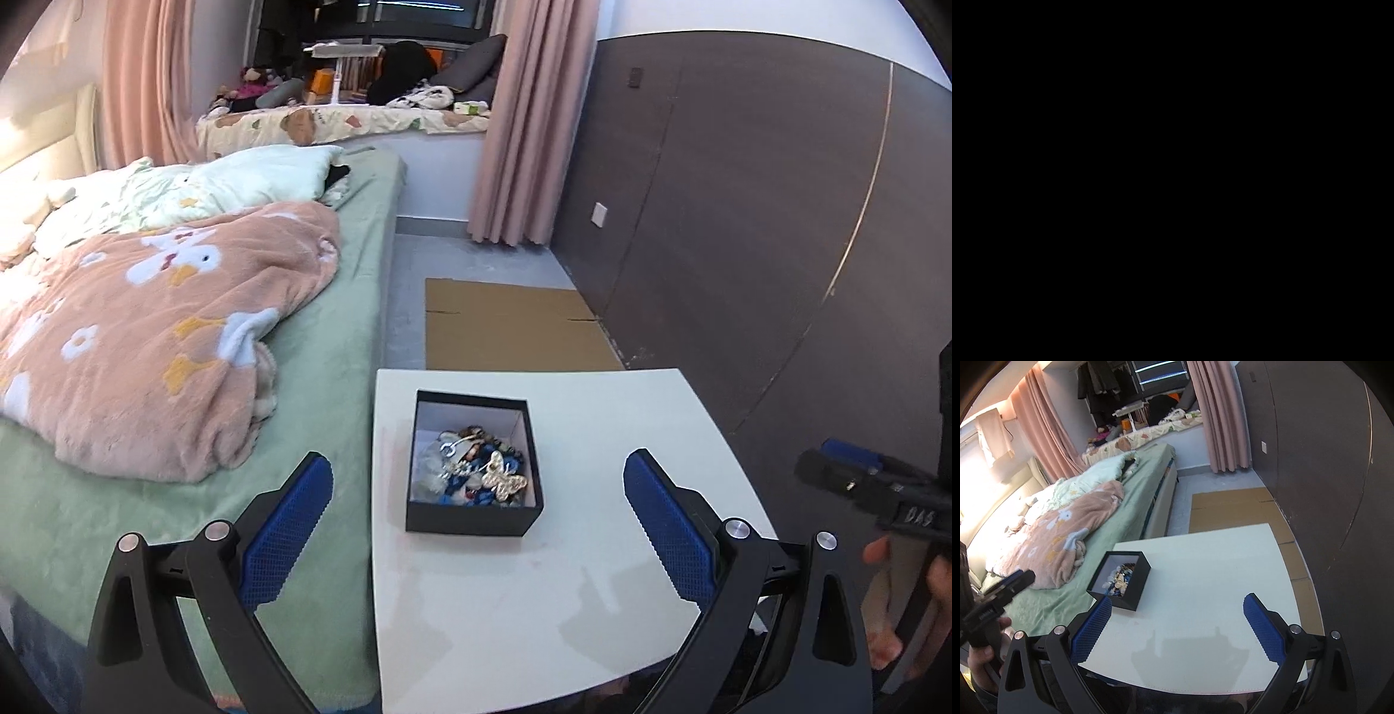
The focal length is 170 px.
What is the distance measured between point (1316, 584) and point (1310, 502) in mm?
408

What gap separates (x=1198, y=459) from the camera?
65.33 inches

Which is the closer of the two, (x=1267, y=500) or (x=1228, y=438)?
(x=1267, y=500)

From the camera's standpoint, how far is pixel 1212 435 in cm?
129.7

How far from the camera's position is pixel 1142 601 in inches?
13.43

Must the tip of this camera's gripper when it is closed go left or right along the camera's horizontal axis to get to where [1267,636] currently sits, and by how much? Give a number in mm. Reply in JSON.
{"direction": "right", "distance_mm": 47}

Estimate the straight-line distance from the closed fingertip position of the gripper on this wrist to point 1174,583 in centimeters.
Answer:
22.9

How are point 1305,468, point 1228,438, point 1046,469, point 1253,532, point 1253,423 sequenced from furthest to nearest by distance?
1. point 1046,469
2. point 1228,438
3. point 1253,423
4. point 1305,468
5. point 1253,532

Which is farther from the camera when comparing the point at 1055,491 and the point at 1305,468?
the point at 1055,491

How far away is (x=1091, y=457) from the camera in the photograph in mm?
1678

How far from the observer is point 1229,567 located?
1.118 ft

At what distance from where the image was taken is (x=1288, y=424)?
1.848ft

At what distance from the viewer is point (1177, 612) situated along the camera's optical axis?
1.002 feet

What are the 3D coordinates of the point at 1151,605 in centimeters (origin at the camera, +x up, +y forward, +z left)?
(-12.2, 32.8, 5.3)

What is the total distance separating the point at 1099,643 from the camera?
285mm

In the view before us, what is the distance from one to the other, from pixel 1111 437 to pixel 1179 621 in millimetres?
2500

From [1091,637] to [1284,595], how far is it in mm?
312

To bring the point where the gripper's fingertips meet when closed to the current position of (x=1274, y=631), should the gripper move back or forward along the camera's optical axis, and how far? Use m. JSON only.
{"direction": "back", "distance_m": 0.064}

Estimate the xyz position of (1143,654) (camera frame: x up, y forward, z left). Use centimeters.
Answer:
(-19.8, 25.8, 6.2)

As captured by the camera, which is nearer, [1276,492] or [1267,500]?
[1276,492]

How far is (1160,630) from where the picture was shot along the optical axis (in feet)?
0.938

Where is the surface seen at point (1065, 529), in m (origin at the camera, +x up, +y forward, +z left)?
(0.070, 0.546, 0.435)

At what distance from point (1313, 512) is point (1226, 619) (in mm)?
726

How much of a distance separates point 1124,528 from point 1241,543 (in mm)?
414

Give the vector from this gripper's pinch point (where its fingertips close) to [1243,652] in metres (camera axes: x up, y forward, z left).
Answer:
(-0.136, 0.090, -0.107)

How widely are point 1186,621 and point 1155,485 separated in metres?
0.870

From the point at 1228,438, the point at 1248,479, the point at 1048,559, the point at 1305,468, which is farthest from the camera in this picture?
the point at 1248,479
